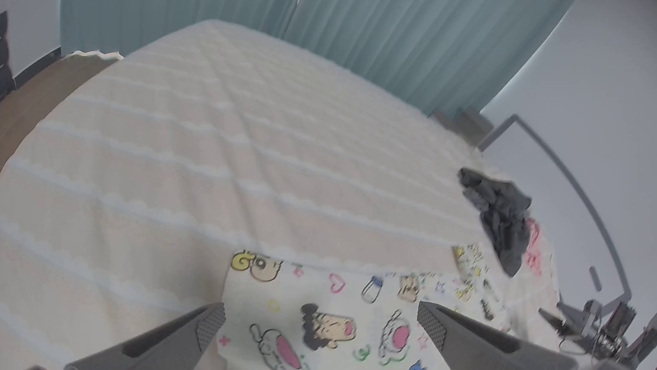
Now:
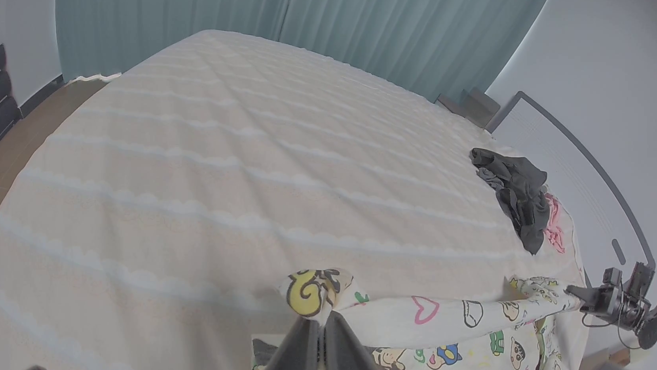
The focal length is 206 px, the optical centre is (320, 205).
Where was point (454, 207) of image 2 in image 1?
[437, 228]
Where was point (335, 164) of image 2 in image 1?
[325, 179]
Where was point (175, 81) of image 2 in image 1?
[173, 75]
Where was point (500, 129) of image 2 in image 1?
[490, 149]
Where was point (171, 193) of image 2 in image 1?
[161, 201]
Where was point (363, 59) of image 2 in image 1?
[364, 66]
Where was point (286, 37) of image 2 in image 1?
[289, 36]
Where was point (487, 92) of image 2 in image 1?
[482, 112]
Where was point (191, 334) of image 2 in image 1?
hidden
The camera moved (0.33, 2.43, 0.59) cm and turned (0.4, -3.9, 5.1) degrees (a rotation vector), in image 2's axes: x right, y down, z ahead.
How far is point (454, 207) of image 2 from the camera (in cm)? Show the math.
Same point in image 1: (437, 228)
Lens distortion: too large to triangulate
Estimated depth: about 37.1 cm
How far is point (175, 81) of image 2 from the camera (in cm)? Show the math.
Same point in image 1: (173, 75)
Lens distortion: too large to triangulate
Estimated depth: about 32.7 cm
